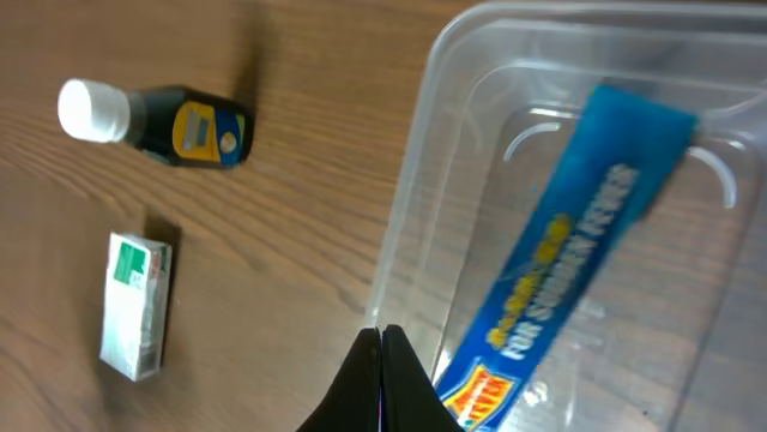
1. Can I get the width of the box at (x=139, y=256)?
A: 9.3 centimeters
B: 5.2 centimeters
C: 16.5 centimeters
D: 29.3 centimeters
B
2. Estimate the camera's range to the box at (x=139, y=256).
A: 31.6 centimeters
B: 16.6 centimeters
A
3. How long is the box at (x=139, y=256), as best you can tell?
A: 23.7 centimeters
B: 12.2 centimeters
B
